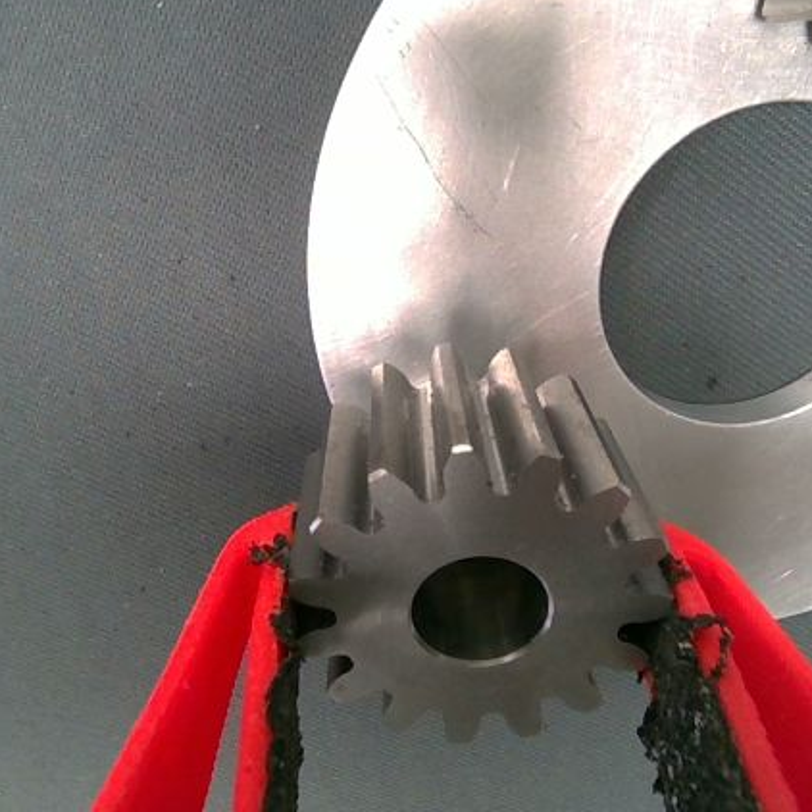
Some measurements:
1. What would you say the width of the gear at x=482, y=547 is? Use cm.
approx. 4 cm
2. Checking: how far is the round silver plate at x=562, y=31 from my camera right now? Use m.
approx. 0.10 m
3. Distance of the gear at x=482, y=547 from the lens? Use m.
approx. 0.08 m
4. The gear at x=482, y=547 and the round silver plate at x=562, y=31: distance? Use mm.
approx. 69 mm
